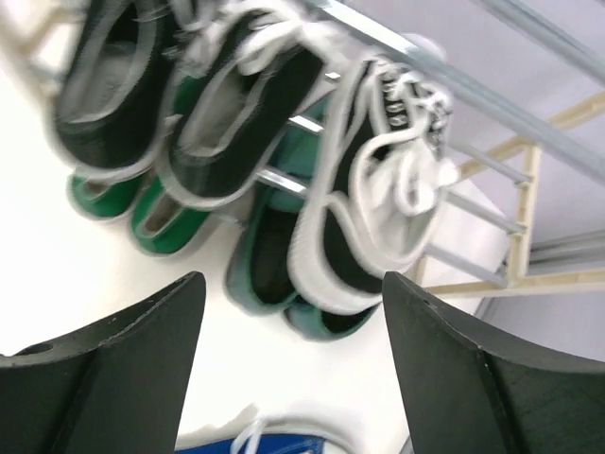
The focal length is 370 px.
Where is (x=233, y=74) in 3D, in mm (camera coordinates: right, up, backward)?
(-42, 94, -222)

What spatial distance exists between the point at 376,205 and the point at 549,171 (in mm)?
399

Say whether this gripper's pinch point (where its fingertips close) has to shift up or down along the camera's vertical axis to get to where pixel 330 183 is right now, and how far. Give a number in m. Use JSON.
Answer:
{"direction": "up", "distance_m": 0.051}

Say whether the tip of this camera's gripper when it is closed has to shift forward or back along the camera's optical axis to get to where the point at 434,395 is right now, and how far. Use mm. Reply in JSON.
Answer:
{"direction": "back", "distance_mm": 54}

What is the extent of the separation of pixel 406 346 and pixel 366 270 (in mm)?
107

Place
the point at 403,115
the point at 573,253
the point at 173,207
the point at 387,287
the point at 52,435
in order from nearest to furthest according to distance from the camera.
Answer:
the point at 52,435, the point at 387,287, the point at 403,115, the point at 173,207, the point at 573,253

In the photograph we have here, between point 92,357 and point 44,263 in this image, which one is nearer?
point 92,357

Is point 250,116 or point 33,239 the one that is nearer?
point 250,116

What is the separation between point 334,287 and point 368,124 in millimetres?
111

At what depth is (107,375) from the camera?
7.3cm

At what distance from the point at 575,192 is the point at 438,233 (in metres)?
0.18

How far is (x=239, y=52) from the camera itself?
219 millimetres

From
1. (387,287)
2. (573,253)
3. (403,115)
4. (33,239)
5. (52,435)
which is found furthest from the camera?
(573,253)

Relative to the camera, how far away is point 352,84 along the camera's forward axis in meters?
0.28

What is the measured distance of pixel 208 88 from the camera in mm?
217

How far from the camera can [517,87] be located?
0.45m

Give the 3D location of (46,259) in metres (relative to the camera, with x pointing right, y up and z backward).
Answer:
(-0.271, -0.031, -0.388)

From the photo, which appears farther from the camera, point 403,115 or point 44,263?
point 44,263

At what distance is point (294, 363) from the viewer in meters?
0.45

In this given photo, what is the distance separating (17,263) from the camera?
1.242ft

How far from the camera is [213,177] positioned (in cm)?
21.9

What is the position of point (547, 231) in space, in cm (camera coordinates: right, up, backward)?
(38.1, -0.2, -56.9)

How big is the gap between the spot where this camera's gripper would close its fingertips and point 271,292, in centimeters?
22.1

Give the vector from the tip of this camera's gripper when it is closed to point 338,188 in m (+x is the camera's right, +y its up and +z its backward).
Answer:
(0.027, 0.047, -0.088)

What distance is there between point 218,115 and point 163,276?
10.35 inches

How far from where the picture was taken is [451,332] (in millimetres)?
87

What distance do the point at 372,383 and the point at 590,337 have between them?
261 mm
